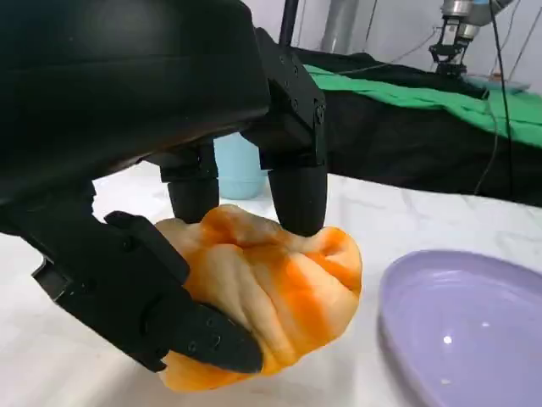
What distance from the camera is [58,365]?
0.577 ft

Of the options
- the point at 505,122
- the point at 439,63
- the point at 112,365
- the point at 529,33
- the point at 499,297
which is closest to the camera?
the point at 112,365

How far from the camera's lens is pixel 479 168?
0.66 metres

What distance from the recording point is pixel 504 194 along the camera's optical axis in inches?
26.35

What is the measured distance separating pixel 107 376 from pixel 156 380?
2.5 cm

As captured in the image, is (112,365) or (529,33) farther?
(529,33)

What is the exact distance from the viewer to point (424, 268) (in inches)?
10.85

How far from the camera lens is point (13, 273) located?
231 mm

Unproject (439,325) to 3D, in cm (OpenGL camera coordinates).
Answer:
(11.6, -8.6, -23.4)

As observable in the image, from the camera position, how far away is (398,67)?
1035 mm

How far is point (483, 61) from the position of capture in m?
1.70

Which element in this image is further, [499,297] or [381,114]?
[381,114]

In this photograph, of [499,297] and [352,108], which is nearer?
[499,297]

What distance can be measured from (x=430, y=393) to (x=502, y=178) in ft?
2.10

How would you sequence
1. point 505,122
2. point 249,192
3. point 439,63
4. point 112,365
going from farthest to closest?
point 439,63, point 505,122, point 249,192, point 112,365

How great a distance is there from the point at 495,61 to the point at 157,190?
1.95 meters

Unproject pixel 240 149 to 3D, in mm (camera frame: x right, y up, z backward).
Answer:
(-35, 56, -342)

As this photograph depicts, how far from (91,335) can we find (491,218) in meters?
0.48

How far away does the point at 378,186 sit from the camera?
497 millimetres

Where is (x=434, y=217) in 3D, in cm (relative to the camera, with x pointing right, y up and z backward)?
(20.5, -1.6, -42.7)

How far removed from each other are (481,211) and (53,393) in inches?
19.91

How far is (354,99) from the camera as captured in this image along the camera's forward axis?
2.318ft

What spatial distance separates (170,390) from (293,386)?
0.216 feet
